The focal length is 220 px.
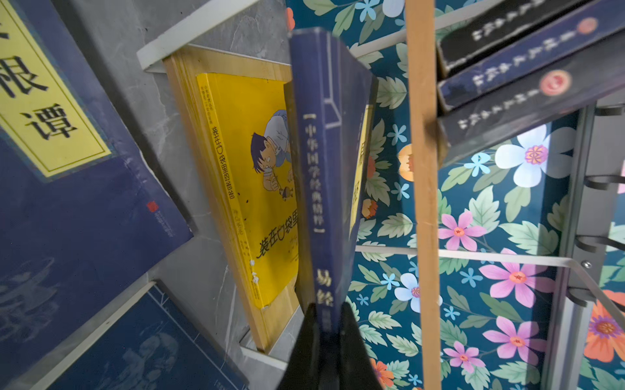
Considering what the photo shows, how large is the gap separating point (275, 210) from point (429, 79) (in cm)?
18.7

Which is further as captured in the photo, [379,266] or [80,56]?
[379,266]

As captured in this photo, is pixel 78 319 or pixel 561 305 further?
pixel 561 305

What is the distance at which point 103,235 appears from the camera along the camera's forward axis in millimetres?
140

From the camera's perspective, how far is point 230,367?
9.55 inches

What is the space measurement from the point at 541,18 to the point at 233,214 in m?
0.22

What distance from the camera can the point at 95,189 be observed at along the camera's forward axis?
136 mm

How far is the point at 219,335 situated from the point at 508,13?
313 millimetres

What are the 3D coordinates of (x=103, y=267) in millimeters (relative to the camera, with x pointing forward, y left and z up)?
(141, 144, -48)

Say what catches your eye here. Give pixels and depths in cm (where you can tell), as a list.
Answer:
- yellow book (249,176): 20.8 cm
- navy book (324,169)

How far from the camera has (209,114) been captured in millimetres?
176

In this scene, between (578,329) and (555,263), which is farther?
(578,329)

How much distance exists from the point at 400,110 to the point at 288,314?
330 millimetres

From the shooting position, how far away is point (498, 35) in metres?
0.09

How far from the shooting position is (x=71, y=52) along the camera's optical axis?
0.12 m

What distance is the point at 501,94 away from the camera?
0.09m

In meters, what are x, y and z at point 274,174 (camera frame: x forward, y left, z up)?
(0.239, 0.056, 0.014)

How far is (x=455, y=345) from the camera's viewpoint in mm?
446
